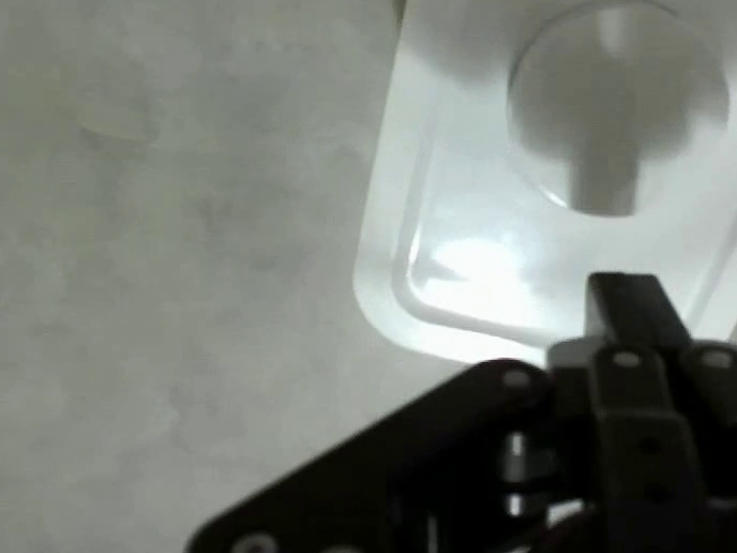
d_depth(pixel (53, 253), pixel (516, 363))	11.7 inches
d_depth(pixel (212, 48), pixel (495, 309))	4.5 inches
d_depth(pixel (287, 207), pixel (389, 328))	5.4 inches
pixel (336, 164) depth from viewpoint	14.7 inches
d(pixel (336, 164), pixel (287, 207))	1.3 inches
